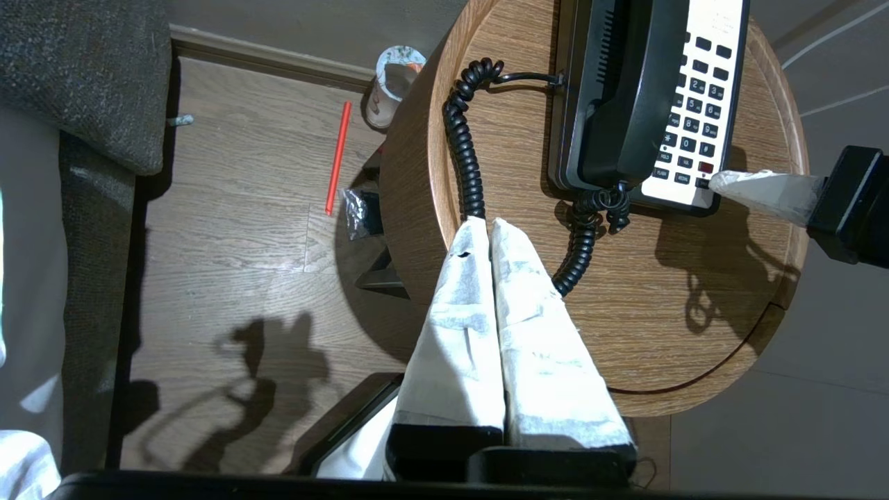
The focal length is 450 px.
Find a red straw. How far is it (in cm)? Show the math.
Position in the image: (338, 156)
Edges: (327, 214), (348, 100)
Size in the image = √((348 − 327)² + (214 − 100)²) = 116 px
Physical size ≈ 24.1 cm
Depth = focal length × physical size ÷ size in the image = 450 × 24.1 ÷ 116 = 93.5 cm
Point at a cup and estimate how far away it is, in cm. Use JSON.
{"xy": [396, 77], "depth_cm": 78.2}
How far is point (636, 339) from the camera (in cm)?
38.7
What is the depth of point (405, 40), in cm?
76.8
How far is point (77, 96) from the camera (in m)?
0.391
